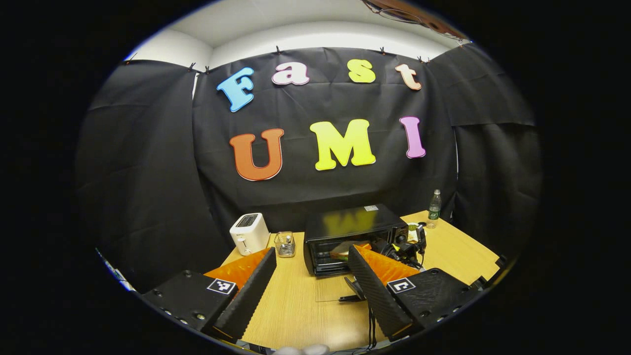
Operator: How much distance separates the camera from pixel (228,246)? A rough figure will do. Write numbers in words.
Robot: eighty-two centimetres
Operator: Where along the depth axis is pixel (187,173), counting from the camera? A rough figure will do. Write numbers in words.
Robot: sixty-three centimetres
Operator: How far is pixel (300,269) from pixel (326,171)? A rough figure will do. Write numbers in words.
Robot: fifty-three centimetres
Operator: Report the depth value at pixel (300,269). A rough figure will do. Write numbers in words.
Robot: forty-eight centimetres
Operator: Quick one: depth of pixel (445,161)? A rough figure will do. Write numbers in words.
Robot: eighty centimetres
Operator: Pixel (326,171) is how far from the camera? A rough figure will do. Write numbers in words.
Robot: seventy-nine centimetres
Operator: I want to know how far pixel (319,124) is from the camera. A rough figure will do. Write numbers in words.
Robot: seventy-eight centimetres
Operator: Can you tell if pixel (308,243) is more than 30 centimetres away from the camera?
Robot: yes
